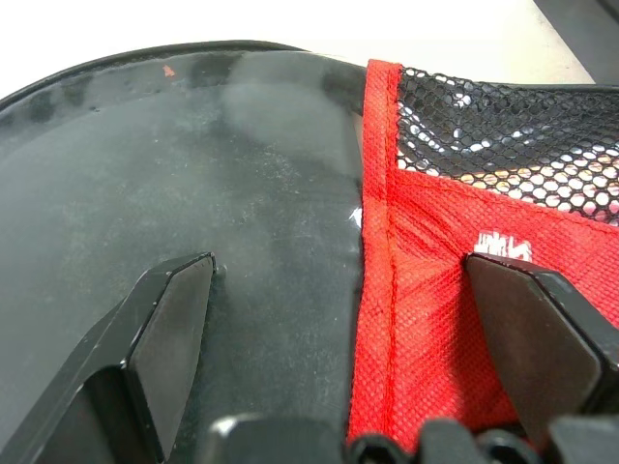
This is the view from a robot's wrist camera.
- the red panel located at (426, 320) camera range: 9.6 centimeters
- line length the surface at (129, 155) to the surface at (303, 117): 6.2 centimeters
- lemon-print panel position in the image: No lemon-print panel in this image
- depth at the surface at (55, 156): 13.4 centimeters
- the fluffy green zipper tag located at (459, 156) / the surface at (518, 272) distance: No fluffy green zipper tag in this image
